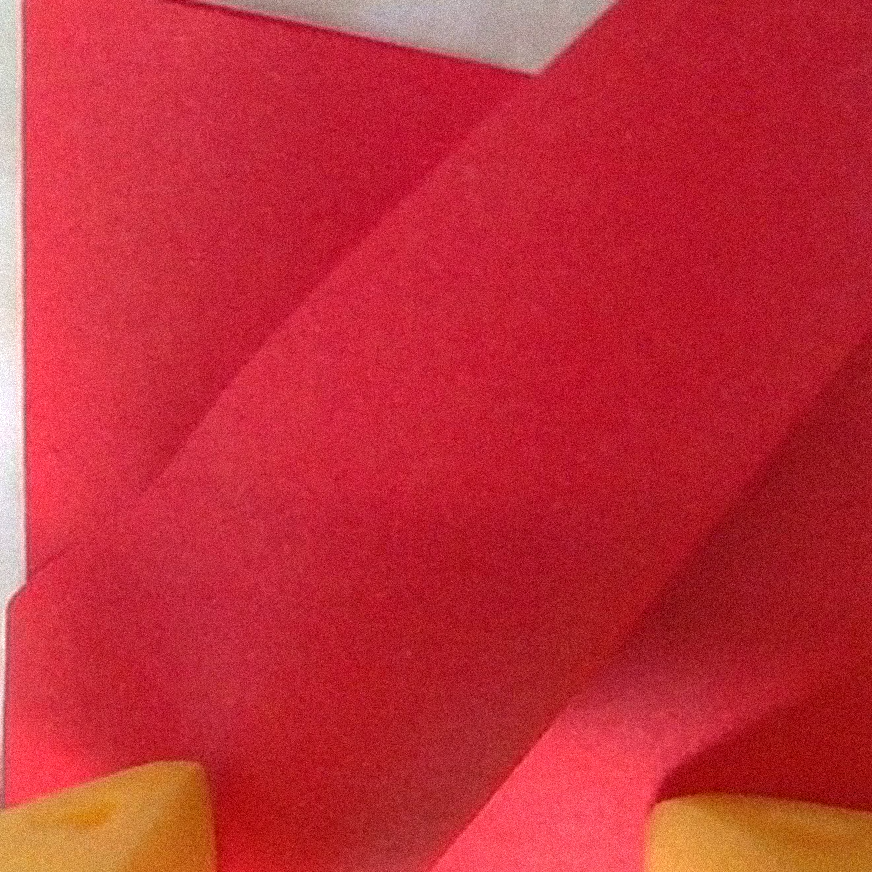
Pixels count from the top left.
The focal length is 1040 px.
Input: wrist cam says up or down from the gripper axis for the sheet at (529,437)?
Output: up
